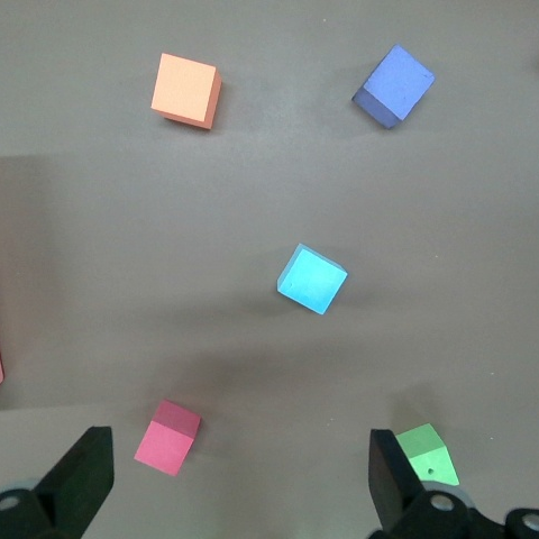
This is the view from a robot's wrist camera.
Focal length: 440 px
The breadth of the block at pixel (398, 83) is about 8cm.
